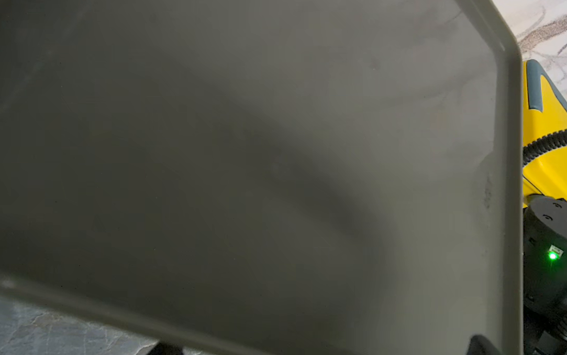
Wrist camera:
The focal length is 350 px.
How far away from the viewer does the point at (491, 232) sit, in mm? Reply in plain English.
Along the camera's viewing axis, the point at (491, 232) is 161 millimeters out.
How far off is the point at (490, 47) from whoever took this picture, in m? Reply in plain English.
Measured from the camera, the point at (490, 47) is 0.181 meters away.
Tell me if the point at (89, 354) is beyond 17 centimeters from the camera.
yes
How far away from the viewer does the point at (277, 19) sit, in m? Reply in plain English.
The range from the camera to the point at (277, 19) is 0.114 meters.
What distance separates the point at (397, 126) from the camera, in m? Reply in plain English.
Looking through the camera, the point at (397, 126) is about 0.136 meters away.
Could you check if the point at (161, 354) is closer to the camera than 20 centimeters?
yes
